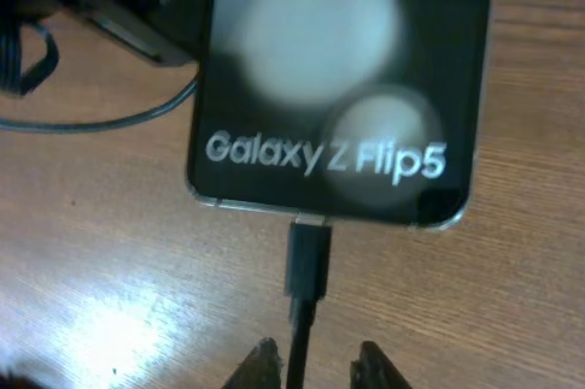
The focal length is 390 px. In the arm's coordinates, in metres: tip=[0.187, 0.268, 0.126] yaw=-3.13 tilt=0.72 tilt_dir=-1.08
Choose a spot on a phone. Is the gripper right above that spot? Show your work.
Phone: at (337, 113)
Where the gripper would land: (412, 321)
Error right in the image ≈ 0.009 m (as if seen from straight overhead; perspective puts the point's pixel left of the landing spot)
Error up in the image ≈ 0.057 m
Image right, in the arm's axes = (cos(yaw), sin(yaw)) = (cos(-3.13), sin(-3.13)) = (-1.000, -0.012)
Image up, in the arm's axes = (-sin(yaw), cos(yaw)) = (0.012, -1.000)
Move = error right × image right + error up × image up = 0.009 × (-1.000, -0.012) + 0.057 × (0.012, -1.000) = (-0.008, -0.057) m
Goal = tip + move = (0.187, 0.268) + (-0.008, -0.057) = (0.179, 0.211) m
Length of the move = √((-0.008)² + (-0.057)²) = 0.058 m
Lined up (within 0.02 m)? 0.058 ≥ 0.02, so no
